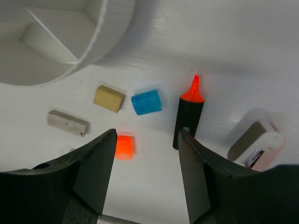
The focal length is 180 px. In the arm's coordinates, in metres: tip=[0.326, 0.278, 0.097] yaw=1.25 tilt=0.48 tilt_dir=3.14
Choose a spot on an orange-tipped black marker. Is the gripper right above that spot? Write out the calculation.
Orange-tipped black marker: at (189, 119)
Where the gripper would land: (158, 102)
Offset right in the image: about 0.035 m
Offset up in the image: about -0.017 m
Image right, in the arm's axes = (cos(yaw), sin(yaw)) = (cos(1.25), sin(1.25)) = (0.315, 0.949)
Image up, in the arm's axes = (-sin(yaw), cos(yaw)) = (-0.949, 0.315)
Move = offset right * image right + offset up * image up = 0.035 * (0.315, 0.949) + (-0.017) * (-0.949, 0.315) = (0.027, 0.028) m
Target = tip + move = (0.326, 0.278) + (0.027, 0.028) = (0.353, 0.306) m
Distance to move = sqrt(0.027^2 + 0.028^2) = 0.039 m
Lined up (within 0.02 m)? 0.039 >= 0.02, so no
